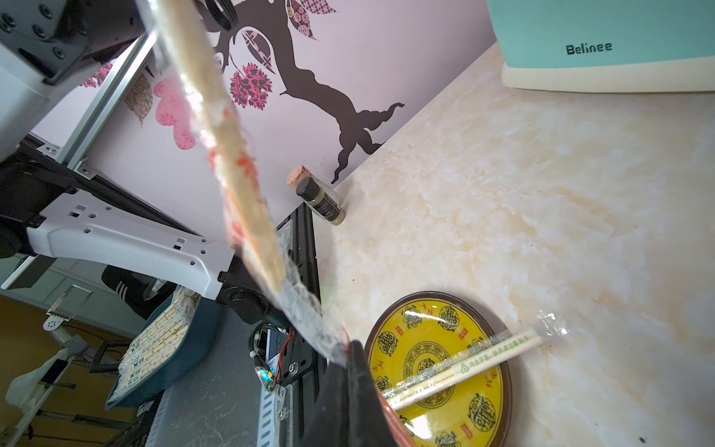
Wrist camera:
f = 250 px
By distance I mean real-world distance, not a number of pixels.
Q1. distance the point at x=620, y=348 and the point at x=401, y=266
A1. 21.1 centimetres

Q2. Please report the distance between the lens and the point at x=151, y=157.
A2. 56.3 centimetres

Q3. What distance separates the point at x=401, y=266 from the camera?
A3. 35.1 centimetres

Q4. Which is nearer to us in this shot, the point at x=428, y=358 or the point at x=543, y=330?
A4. The point at x=543, y=330

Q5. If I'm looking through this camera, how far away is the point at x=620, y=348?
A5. 18.0 centimetres

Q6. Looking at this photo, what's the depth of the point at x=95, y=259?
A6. 28.3 centimetres

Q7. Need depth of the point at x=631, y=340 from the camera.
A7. 17.9 centimetres

